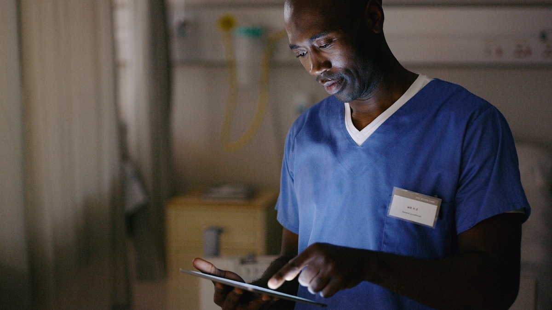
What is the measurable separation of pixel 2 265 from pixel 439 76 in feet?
7.79

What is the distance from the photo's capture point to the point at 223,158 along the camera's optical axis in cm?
314

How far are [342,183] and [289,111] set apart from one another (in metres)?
1.99

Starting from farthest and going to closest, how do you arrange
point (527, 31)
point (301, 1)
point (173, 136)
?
1. point (173, 136)
2. point (527, 31)
3. point (301, 1)

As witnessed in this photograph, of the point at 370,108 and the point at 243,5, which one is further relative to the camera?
the point at 243,5

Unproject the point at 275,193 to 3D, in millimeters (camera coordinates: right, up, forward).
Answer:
(-4, -230, 2914)

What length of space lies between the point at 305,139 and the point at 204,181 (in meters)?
2.06

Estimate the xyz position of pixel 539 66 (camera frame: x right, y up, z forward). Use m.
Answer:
(1.45, 0.49, 2.69)

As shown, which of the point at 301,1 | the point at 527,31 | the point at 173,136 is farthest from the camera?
the point at 173,136

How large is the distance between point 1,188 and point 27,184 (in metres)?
0.25

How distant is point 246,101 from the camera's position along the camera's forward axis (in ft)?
10.1

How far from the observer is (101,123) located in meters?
2.31

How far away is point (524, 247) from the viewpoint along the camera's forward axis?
87.3 inches

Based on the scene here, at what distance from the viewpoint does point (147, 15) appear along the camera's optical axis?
108 inches

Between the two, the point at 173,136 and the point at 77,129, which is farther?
the point at 173,136

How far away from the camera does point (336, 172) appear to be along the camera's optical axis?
1092 millimetres

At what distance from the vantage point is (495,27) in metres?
2.69

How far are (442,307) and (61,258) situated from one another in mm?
1653

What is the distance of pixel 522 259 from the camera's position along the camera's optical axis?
2219mm

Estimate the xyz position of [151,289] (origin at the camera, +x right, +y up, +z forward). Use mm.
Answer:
(-715, -772, 2811)

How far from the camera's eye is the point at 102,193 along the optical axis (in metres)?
2.32

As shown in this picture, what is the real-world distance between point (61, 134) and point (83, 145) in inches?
6.4

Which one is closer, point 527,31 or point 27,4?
point 27,4
